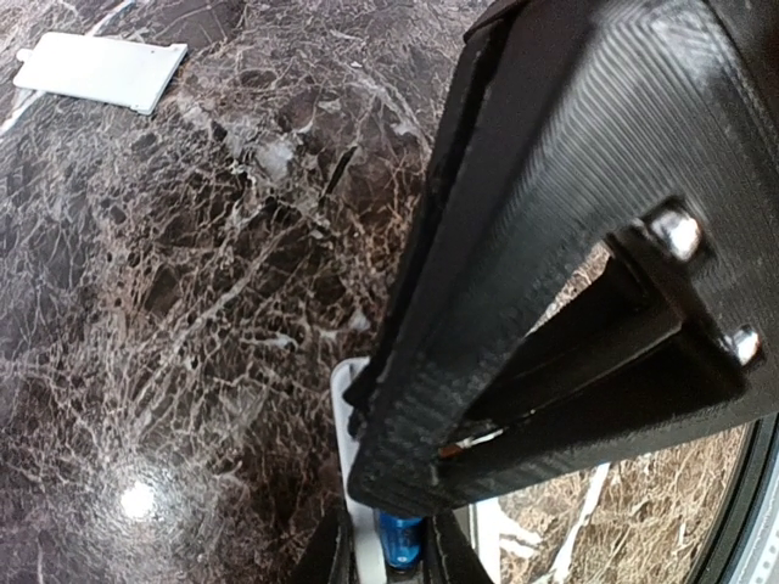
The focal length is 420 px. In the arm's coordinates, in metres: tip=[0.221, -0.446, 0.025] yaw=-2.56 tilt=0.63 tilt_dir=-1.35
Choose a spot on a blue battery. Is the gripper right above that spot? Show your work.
Blue battery: pixel (402, 535)
Spot straight below the gripper: (377, 500)
Gap right in the picture ≈ 0.000 m
Gap up in the picture ≈ -0.001 m
Picture right, in the arm's axes = (cos(yaw), sin(yaw)) = (cos(-2.56), sin(-2.56)) = (-0.836, -0.549)
Picture up, in the arm's axes = (-sin(yaw), cos(yaw)) = (0.549, -0.836)
Move = gap right · picture right + gap up · picture up = 0.000 · (-0.836, -0.549) + (-0.001) · (0.549, -0.836) = (-0.001, 0.001) m
New position = tip + move = (0.221, -0.446) + (-0.001, 0.001) = (0.220, -0.445) m
Distance to move = √((-0.001)² + 0.001²) = 0.001 m
Lined up (within 0.02 m)? 0.001 < 0.02, so yes
